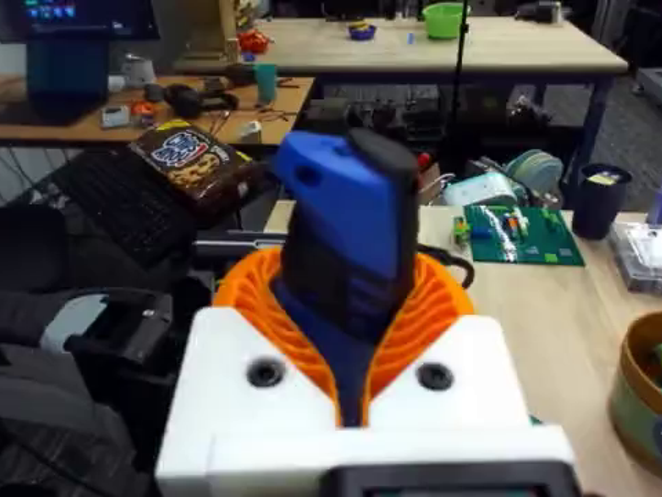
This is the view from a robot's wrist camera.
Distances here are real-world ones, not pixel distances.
Q: Any idea how far the spot at pixel (166, 112) is from the spot at pixel (32, 20)? Roughly is fine.
A: Roughly 0.5 m
Q: Can you tell how far the spot at pixel (32, 20) is from the camera? Roughly is fine.
A: Roughly 1.6 m
Q: Does the spot at pixel (435, 130) appear closer to the camera than the spot at pixel (69, 130) in this picture?
A: No
Q: Tell me whether the spot at pixel (294, 35) is closer to the camera than the spot at pixel (166, 112).
A: No
Q: Seen from the camera, which is farther off, the spot at pixel (510, 216) or the spot at pixel (268, 36)?
A: The spot at pixel (268, 36)
Q: In three-dimensional space, how far apart are the spot at pixel (69, 130) and the spot at pixel (435, 130)? Roughly is fine.
A: Roughly 1.9 m
